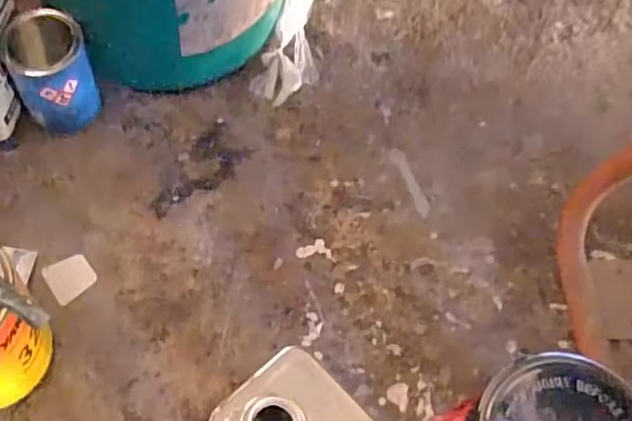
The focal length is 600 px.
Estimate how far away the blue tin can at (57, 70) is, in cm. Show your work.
Edges: (33, 9), (69, 134)
Real size ≈ 17.9 cm
Size in pixels = √((69 - 33)² + (134 - 9)²) = 130 px
Distance = focal length · real size / size in pixels = 600 · 17.9 / 130 = 82.6 cm
